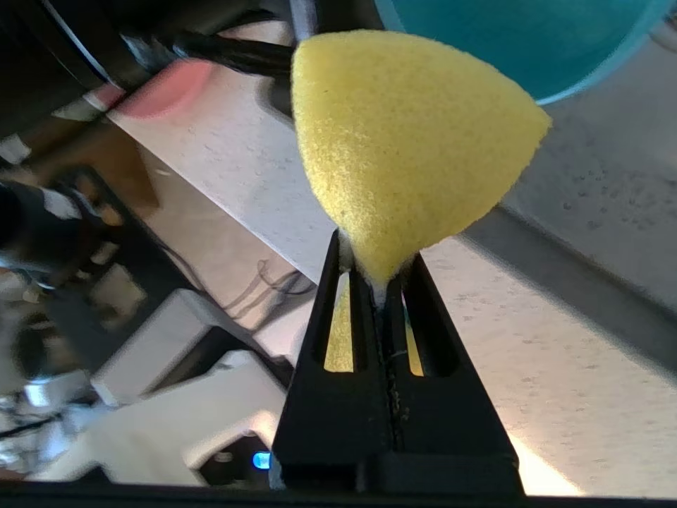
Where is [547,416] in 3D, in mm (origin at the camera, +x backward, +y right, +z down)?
(-323, 148, 115)

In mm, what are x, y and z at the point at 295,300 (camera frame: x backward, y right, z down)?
(-1222, -118, 125)

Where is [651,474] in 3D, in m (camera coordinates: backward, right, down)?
(-0.298, 0.205, 0.144)

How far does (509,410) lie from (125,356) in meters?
0.402

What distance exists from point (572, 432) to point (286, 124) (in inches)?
12.72

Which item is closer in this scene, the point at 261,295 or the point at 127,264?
the point at 127,264

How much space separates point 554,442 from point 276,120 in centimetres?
33.3

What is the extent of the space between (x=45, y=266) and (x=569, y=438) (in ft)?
1.750

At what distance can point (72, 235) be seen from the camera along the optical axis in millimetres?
507

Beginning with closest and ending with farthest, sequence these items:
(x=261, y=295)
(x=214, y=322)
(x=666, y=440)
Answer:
1. (x=666, y=440)
2. (x=214, y=322)
3. (x=261, y=295)

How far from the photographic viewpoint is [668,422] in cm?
29.1

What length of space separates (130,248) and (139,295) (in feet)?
0.187

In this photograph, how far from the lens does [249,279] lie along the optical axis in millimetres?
1586

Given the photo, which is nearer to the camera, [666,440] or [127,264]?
[666,440]

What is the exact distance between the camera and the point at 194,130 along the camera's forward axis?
1.402 feet

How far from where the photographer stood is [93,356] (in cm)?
51.8

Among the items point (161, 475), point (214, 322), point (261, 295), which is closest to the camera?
point (161, 475)

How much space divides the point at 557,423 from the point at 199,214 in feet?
5.019

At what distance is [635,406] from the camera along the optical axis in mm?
298

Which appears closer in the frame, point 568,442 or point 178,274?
point 568,442

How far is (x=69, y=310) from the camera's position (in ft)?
1.763

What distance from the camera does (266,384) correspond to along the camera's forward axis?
432 millimetres

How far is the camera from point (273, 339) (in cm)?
122.8
